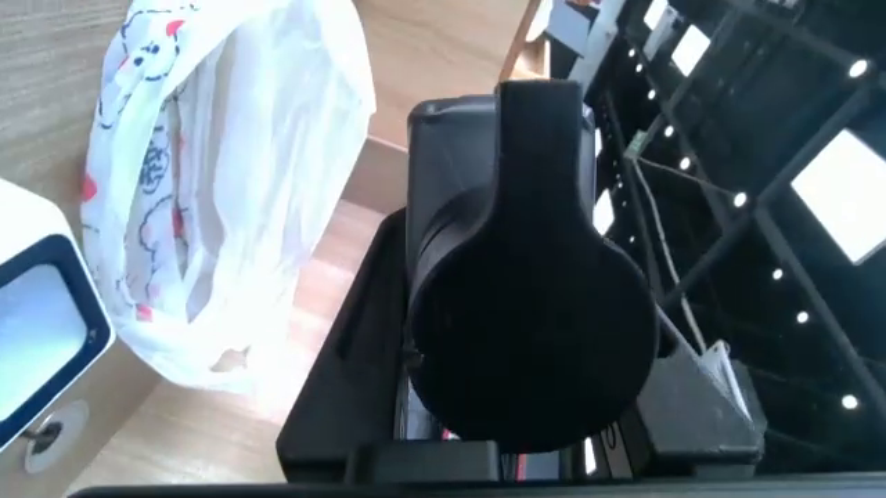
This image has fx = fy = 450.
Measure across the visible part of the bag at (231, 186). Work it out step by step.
Physical span ≈ 20.2 cm
Edges: (86, 161), (334, 205)
Span in the image = √((334 - 86)² + (205 - 161)²) = 252 px
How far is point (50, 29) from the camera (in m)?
0.240
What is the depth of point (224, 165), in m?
0.428
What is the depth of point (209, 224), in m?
0.454
